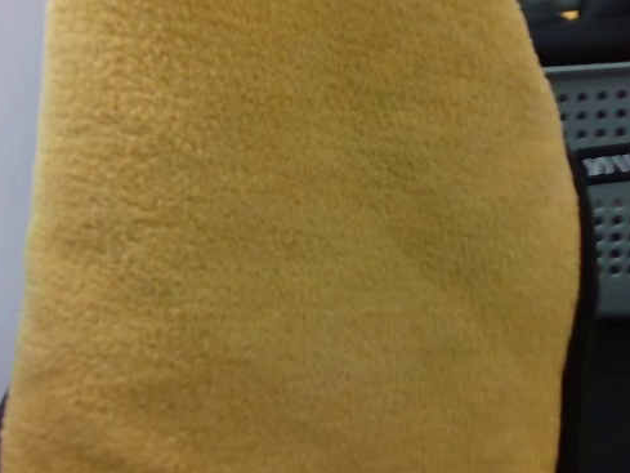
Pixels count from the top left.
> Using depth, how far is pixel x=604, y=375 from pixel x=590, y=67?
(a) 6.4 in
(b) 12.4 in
(a) 6.4 in
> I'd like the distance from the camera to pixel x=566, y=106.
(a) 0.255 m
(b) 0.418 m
(b) 0.418 m
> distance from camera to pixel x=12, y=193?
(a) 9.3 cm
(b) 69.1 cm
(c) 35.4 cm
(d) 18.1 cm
(b) 69.1 cm
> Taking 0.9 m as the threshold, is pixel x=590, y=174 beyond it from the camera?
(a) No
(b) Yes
(a) No
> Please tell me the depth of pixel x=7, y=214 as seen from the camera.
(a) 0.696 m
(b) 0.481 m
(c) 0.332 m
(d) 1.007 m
(a) 0.696 m
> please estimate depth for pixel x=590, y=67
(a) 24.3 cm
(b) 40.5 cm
(b) 40.5 cm
